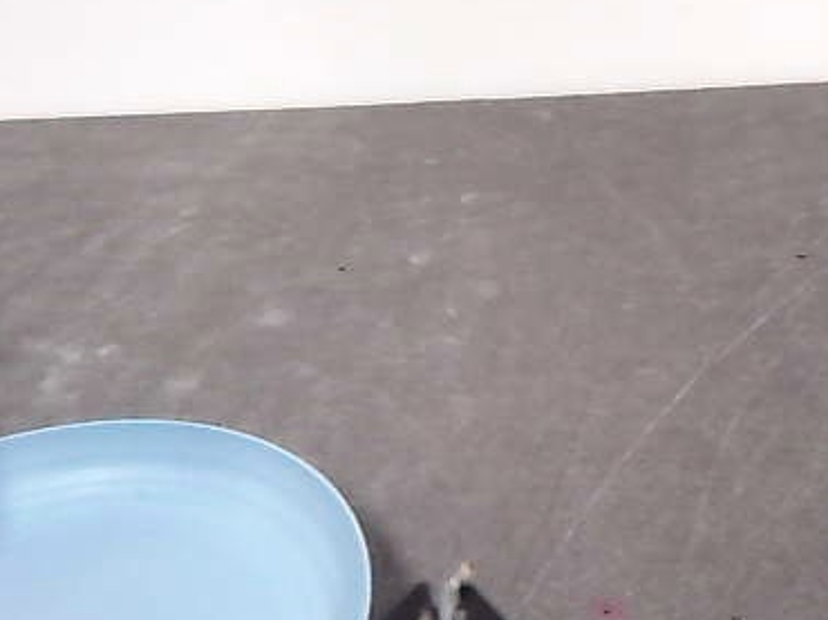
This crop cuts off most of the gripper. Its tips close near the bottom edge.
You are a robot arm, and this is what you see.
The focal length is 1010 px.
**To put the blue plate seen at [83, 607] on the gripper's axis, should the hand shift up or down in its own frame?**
You'd move down.

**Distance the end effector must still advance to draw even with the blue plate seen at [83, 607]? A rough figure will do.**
0.16 m or so.

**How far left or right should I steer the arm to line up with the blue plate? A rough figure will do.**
It's 0.11 m to the left.

